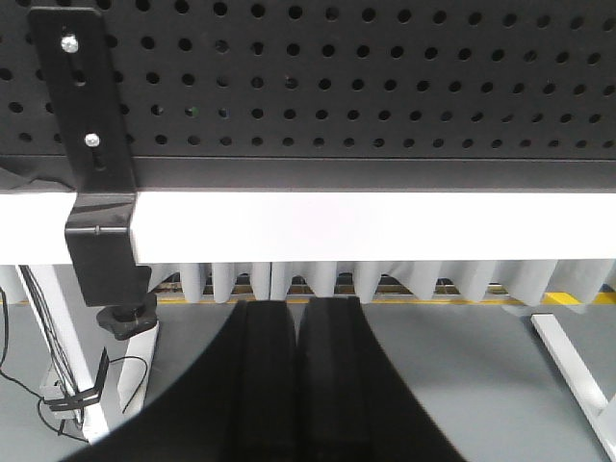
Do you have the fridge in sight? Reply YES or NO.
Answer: NO
Locate a black metal bracket with one point.
Answer: column 94, row 164
